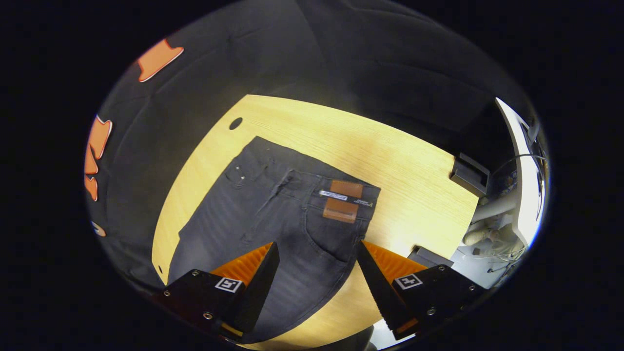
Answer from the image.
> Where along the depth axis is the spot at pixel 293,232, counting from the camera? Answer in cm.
I'd estimate 23.3cm.
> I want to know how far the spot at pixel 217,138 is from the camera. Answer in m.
It's 0.405m away.
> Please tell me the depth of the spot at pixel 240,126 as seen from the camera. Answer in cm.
Its depth is about 39.3cm.
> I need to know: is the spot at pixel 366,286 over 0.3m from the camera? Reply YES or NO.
NO
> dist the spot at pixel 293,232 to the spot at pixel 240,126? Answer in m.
My estimate is 0.361m.
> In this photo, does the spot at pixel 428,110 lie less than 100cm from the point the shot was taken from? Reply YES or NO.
YES
